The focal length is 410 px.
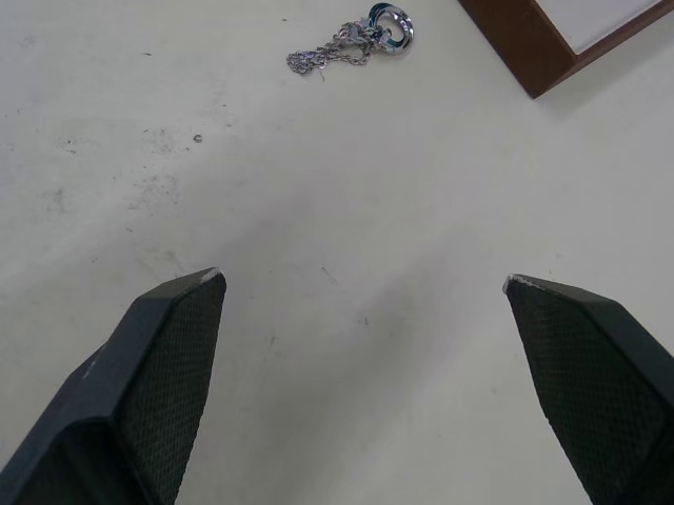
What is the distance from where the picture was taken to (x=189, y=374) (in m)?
0.077

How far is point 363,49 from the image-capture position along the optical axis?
0.566 feet

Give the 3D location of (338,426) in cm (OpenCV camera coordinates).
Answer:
(0.1, 6.0, 14.0)

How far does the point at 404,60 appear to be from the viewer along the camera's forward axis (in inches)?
6.93

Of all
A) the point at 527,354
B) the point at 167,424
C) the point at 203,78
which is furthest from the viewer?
the point at 203,78

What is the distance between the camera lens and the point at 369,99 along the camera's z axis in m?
0.169

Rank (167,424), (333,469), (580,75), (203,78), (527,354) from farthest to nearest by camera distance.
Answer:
(580,75) → (203,78) → (333,469) → (527,354) → (167,424)

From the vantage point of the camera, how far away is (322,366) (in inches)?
5.66

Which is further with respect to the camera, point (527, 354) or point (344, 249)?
point (344, 249)

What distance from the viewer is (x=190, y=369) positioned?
0.078 m

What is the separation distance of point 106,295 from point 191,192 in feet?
0.147

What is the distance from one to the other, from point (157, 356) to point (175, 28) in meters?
0.145

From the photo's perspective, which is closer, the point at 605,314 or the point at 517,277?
the point at 605,314

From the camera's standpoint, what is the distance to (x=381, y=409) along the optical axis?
143mm

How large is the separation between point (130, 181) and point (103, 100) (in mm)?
33

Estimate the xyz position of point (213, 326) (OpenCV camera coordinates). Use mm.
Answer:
(-28, 17, 93)

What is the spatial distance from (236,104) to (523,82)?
0.424 feet

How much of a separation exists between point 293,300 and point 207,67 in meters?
0.096

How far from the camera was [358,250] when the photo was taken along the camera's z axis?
0.155m

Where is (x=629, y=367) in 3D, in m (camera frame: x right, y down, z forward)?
(0.045, 0.018, 0.062)

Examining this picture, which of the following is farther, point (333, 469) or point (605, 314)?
point (333, 469)

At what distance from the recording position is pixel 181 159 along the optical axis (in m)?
0.150

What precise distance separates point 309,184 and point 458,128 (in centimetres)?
7.1
